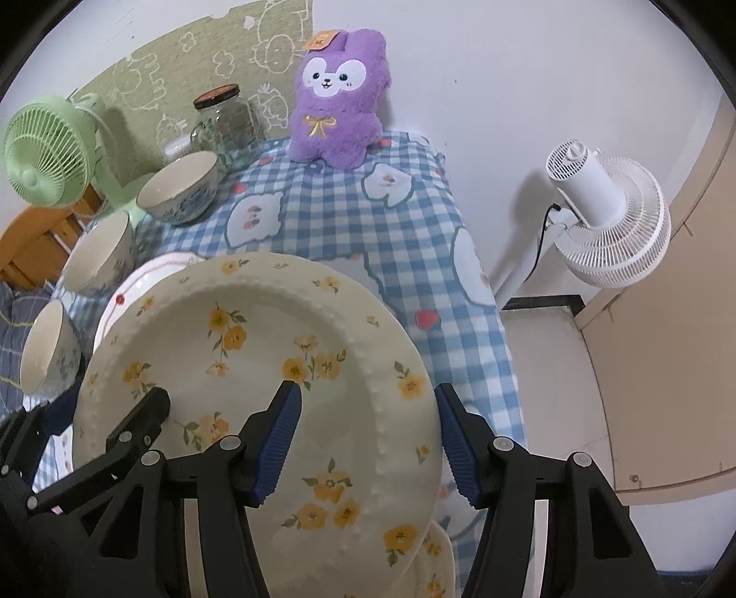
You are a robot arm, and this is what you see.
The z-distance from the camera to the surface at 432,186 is 325 mm.
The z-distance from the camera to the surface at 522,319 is 1071 mm.
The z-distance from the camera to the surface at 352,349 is 124 mm.
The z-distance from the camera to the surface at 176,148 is 324 mm.
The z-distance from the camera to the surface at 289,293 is 142 mm.
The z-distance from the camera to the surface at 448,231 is 290 mm.
